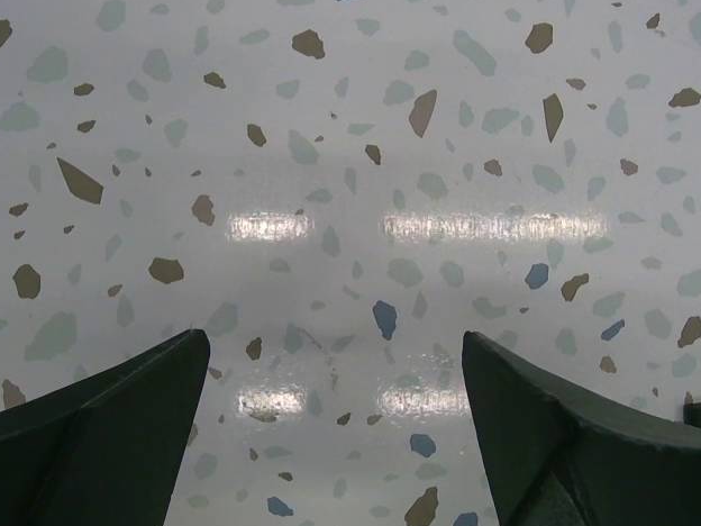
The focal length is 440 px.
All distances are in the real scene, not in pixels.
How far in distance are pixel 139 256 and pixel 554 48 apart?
0.856ft

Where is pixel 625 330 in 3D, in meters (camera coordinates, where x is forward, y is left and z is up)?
(0.245, -0.157, -0.039)

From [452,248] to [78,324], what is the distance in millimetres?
211

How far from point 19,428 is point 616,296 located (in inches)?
10.60

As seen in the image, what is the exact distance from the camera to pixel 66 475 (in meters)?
0.076

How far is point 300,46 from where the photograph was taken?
9.63 inches

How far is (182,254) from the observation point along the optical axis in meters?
0.242

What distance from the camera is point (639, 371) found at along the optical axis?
0.245 meters

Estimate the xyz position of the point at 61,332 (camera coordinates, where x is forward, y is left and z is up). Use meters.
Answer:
(0.240, 0.159, -0.038)

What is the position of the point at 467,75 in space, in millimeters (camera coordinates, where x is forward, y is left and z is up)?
(246, -66, 105)

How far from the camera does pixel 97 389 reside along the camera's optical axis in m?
0.092

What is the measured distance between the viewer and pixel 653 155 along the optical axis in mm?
247

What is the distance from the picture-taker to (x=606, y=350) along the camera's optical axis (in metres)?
0.244

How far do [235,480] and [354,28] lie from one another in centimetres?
26.0

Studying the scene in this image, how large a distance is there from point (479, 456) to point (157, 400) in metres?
0.194

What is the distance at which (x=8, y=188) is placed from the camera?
0.241 m

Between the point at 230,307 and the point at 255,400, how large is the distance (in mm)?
53

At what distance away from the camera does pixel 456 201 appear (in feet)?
0.803
